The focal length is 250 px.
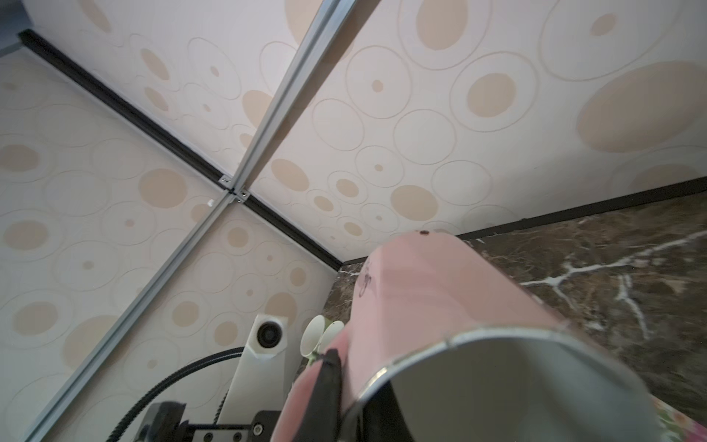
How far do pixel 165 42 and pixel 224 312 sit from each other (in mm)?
588

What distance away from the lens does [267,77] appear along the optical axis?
43.1 centimetres

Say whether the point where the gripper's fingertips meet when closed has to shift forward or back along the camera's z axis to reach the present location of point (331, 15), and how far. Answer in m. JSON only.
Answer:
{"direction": "forward", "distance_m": 0.208}

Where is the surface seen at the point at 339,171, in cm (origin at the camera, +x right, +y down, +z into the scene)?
(-3.0, -9.8, 55.2)

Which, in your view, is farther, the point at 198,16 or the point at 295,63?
the point at 198,16

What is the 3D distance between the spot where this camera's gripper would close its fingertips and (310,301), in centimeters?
78.2

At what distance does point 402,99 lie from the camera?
0.381 meters

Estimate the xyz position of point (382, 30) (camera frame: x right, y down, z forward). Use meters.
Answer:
(0.037, -0.229, 0.320)

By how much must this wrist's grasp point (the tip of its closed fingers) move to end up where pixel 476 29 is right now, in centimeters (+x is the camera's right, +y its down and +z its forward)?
(14.3, -25.6, 19.2)

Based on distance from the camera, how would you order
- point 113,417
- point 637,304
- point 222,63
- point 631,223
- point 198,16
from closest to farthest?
point 637,304 → point 631,223 → point 198,16 → point 222,63 → point 113,417

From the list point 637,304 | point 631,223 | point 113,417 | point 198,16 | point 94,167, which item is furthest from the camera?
point 94,167

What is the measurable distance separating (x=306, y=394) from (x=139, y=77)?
2.412ft

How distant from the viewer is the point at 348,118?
43.9 centimetres

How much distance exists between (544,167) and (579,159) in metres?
0.039

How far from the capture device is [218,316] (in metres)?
0.666

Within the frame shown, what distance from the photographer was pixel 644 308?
26.0cm

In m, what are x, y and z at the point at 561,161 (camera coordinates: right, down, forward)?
(0.303, -0.078, 0.359)

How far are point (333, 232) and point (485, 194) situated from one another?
439 mm

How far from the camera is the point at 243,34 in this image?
1.275 ft

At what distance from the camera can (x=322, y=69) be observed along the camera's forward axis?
388 millimetres

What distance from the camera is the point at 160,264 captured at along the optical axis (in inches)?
24.28

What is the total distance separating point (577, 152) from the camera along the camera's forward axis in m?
0.343

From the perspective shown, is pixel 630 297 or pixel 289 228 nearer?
pixel 630 297

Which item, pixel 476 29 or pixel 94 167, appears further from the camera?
pixel 94 167

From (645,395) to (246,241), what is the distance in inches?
31.39

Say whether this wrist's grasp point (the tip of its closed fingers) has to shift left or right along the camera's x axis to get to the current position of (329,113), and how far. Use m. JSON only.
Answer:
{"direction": "left", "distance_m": 0.041}

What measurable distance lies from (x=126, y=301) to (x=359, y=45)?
0.701 m
